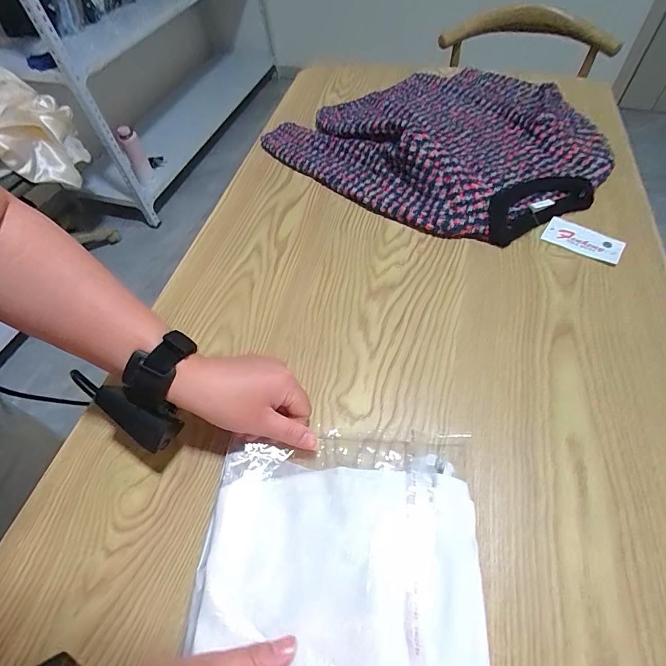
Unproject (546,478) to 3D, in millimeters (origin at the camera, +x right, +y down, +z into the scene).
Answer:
(182, 124, 330)

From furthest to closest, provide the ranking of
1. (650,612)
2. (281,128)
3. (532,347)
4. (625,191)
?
(281,128) > (625,191) > (532,347) > (650,612)

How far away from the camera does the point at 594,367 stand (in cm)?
39.4

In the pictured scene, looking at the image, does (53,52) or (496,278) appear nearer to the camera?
(496,278)

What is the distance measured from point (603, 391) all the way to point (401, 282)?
0.767 feet

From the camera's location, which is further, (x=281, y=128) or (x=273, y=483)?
(x=281, y=128)

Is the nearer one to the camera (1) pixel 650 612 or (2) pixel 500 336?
(1) pixel 650 612

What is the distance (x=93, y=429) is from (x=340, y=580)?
0.905 ft

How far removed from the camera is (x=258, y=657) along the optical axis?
0.800 feet

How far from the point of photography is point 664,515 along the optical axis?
0.309 m

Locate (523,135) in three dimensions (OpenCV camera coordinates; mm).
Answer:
(303, -314, 616)

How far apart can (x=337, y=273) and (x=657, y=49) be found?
2615mm

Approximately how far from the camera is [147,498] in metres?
0.338

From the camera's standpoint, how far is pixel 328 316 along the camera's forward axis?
44.2 cm

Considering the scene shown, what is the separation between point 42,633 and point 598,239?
68.6cm

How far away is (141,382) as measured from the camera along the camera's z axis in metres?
0.302

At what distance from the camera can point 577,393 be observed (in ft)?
1.224

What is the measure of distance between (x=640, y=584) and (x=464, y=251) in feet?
1.183

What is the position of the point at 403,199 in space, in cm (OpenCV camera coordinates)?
(9.6, -18.3, 53.2)

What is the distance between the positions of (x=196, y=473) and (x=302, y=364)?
5.62 inches

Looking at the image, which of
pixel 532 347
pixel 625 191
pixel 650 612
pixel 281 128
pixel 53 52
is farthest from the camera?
pixel 53 52

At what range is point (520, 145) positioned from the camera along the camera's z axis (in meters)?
0.601

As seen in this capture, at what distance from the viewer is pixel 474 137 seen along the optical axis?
2.029ft
